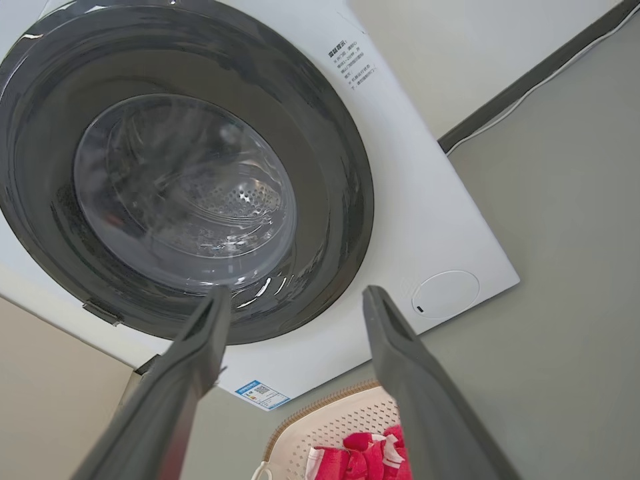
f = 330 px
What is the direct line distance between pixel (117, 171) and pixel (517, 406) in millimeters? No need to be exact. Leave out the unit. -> 645
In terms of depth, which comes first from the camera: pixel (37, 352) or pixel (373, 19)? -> pixel (373, 19)
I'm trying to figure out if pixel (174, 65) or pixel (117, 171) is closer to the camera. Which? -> pixel (174, 65)
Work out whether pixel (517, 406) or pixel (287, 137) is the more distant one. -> pixel (517, 406)
